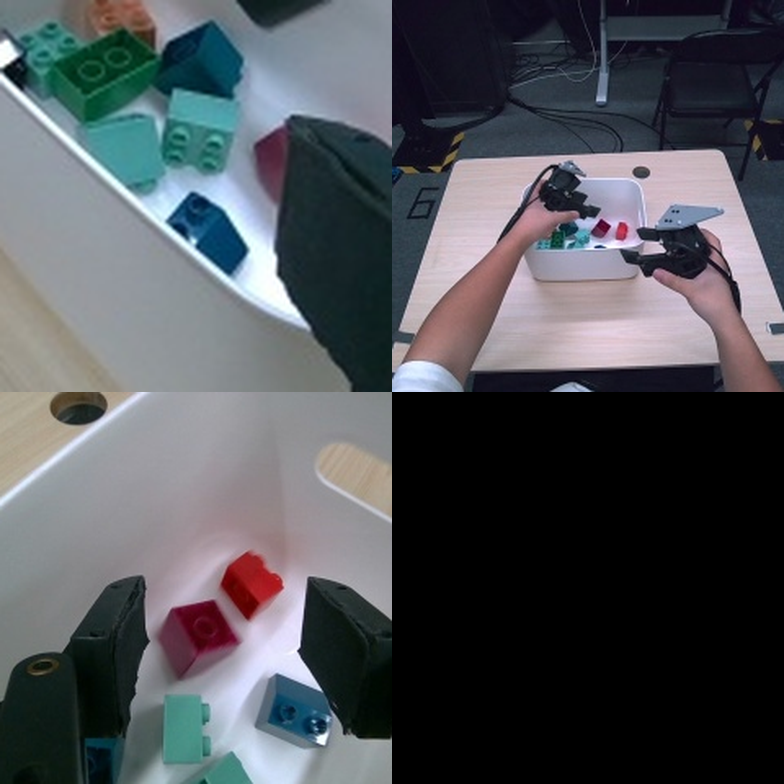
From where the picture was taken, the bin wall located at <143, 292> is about 8.1 inches away.
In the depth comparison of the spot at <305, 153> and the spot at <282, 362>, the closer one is the spot at <305, 153>.
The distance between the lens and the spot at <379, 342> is 3.3 inches.
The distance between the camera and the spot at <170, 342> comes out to 8.4 inches.
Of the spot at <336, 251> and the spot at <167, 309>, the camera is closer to the spot at <336, 251>.
